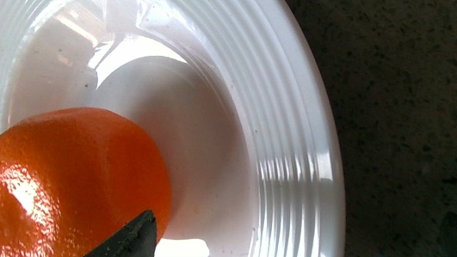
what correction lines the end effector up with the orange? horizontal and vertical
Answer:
Left 0.072 m, up 0.004 m.
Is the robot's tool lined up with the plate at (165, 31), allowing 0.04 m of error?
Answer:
No.
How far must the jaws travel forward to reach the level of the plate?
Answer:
0.065 m.
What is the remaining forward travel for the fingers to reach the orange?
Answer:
0.019 m.
